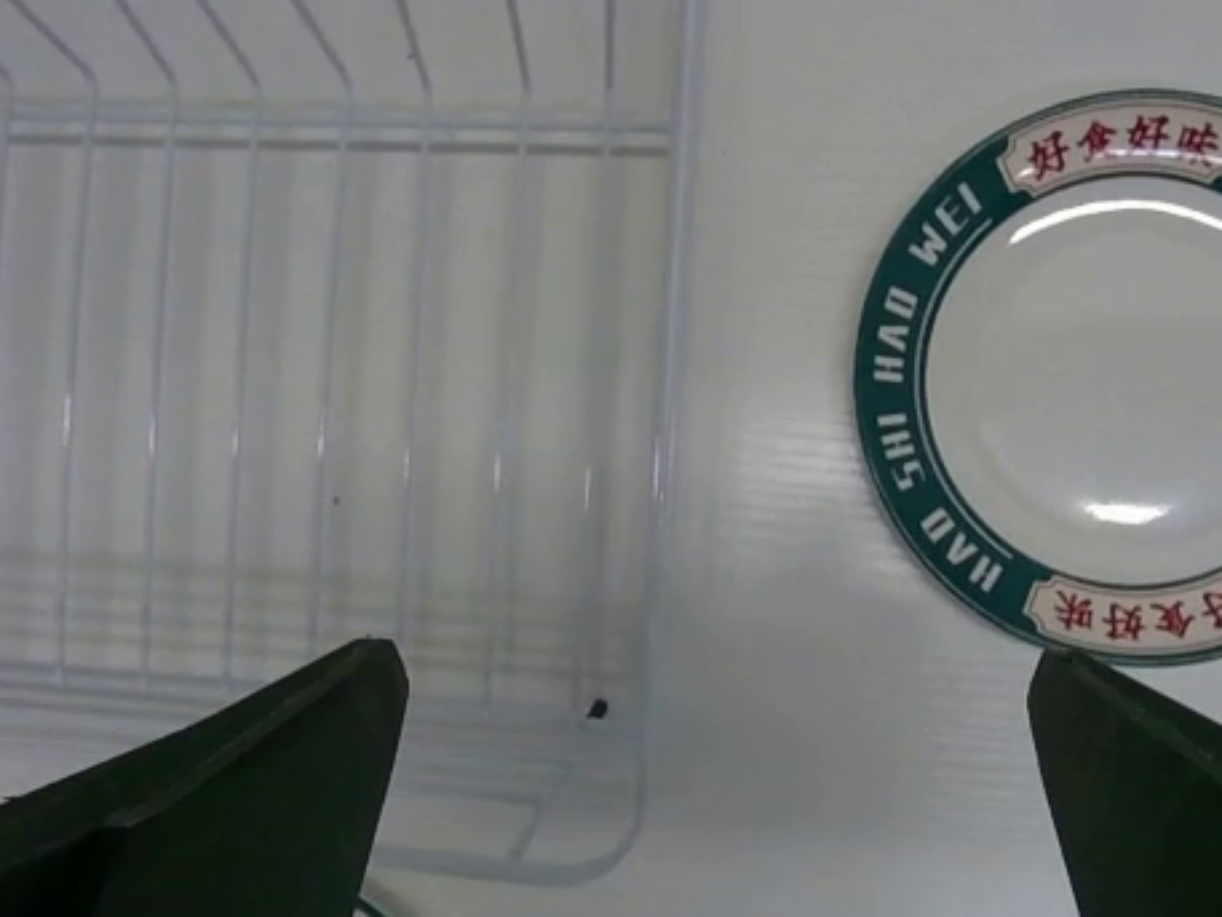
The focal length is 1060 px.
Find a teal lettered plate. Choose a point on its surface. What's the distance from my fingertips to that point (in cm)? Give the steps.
Where the fingertips would meet: pixel (708, 671), depth ≈ 14.9 cm
Teal lettered plate: pixel (1156, 378), depth ≈ 33.9 cm
Ahead = object depth - fingertip depth = 33.9 - 14.9 = 19.0 cm
Right of the fingertips ≈ 14.1 cm
Down from the fingertips ≈ -6.7 cm
Straight-line distance = sqrt(ahead^2 + right^2 + down^2) = sqrt(19.0^2 + 14.1^2 + (-6.7)^2) = 24.6 cm
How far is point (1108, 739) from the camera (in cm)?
12.0
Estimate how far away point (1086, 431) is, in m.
0.341
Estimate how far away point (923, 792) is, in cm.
34.6
